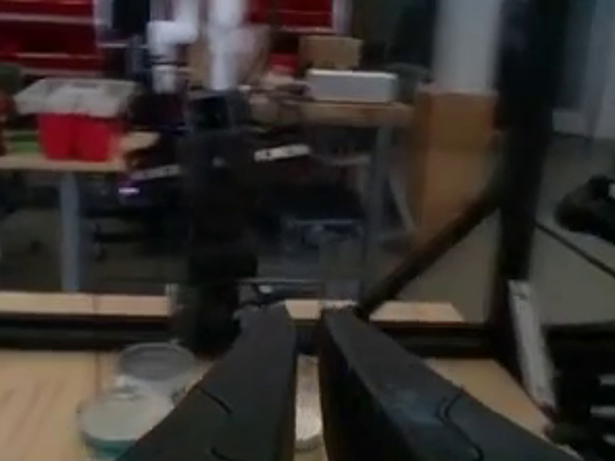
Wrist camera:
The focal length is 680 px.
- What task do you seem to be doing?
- Unclear, perhaps handling round containers on a table
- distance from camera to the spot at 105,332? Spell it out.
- eighty-six centimetres
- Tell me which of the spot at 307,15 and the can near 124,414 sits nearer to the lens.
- the can near 124,414
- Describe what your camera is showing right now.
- A blurry view over dark gripper fingers shows a light wooden tabletop with round, clear-looking containers, a dark frame, and a cluttered workshop with benches and boxes behind it.
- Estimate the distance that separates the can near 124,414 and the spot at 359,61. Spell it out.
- three hundred five centimetres
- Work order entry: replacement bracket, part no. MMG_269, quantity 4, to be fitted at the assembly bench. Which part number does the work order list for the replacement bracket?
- The part number listed is MMG_269.
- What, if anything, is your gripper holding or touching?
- Can't tell for sure; a round, pale object is behind the fingers
